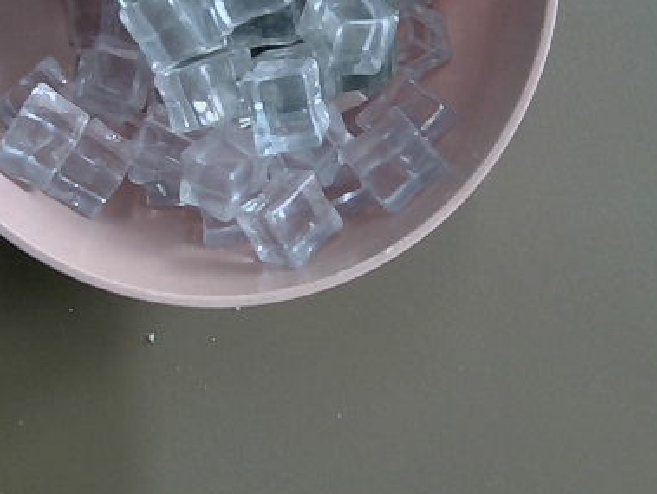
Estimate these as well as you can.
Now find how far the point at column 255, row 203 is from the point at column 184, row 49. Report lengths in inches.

The distance is about 2.1 in.

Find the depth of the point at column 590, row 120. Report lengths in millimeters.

The depth is 340 mm.

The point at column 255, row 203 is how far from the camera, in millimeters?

253 mm from the camera.

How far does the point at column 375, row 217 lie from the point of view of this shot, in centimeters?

Roughly 26.2 cm.

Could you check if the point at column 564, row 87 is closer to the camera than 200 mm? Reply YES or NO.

NO

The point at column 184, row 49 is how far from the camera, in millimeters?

That's 237 mm.

